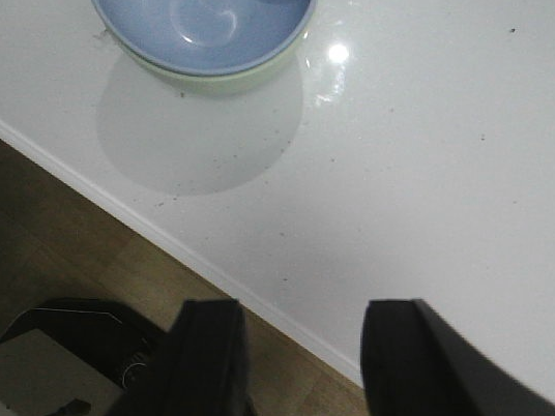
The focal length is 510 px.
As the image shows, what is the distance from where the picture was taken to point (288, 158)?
344 mm

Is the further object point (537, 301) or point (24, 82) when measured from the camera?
point (24, 82)

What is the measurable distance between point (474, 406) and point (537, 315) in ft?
0.908

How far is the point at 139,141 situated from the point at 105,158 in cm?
2.5

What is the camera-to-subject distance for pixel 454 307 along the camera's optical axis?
1.038ft

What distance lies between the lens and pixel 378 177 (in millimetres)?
340

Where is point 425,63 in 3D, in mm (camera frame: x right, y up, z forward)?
(106, 104, 363)

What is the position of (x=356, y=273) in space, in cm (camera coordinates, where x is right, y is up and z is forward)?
(5.0, -4.2, 32.2)

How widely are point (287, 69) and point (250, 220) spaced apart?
114 mm

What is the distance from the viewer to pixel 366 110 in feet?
1.158

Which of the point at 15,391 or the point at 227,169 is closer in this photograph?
the point at 227,169

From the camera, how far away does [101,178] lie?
0.341m

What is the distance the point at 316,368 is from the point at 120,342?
0.388m

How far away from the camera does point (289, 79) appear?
361 mm

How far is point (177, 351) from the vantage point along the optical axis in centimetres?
9.1

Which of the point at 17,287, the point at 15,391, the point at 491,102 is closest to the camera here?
the point at 491,102

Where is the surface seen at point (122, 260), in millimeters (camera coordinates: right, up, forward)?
(-336, -114, 1126)

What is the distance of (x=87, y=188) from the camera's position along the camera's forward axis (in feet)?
1.115

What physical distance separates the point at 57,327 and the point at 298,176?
2.577 feet

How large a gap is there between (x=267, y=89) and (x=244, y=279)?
13.4cm

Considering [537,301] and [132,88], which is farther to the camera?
[132,88]

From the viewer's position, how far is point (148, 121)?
13.85 inches

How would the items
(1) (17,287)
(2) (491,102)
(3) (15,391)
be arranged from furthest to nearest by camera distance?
(1) (17,287) > (3) (15,391) > (2) (491,102)
